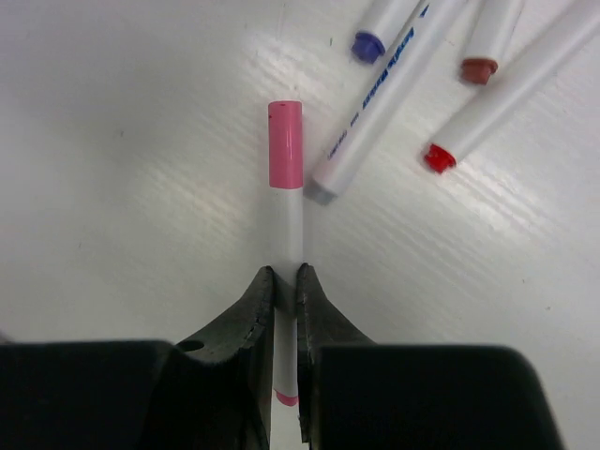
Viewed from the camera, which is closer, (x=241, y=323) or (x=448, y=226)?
(x=241, y=323)

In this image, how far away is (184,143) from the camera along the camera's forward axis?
15.1 cm

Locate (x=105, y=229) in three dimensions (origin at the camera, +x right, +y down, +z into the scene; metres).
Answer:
(-0.085, 0.001, 0.159)

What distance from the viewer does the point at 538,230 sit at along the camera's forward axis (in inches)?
6.07

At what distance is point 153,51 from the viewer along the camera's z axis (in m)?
0.14

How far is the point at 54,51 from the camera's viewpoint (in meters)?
0.14

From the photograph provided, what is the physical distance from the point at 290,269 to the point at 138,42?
4.20 inches

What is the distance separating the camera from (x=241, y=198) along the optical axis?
0.15m

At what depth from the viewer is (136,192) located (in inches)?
6.13

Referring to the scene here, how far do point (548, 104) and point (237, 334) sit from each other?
0.15 m

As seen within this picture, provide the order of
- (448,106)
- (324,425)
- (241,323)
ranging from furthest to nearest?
(448,106), (241,323), (324,425)

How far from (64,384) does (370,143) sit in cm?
13.0

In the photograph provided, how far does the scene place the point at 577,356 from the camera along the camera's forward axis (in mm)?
165

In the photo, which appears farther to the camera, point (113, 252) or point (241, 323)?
point (113, 252)

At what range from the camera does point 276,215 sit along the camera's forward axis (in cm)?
13.5

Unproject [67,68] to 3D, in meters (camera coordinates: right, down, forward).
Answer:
(-0.094, -0.064, 0.146)

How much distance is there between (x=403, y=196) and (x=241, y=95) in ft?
0.25

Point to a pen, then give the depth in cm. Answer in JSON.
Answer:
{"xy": [287, 220], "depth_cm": 13.4}
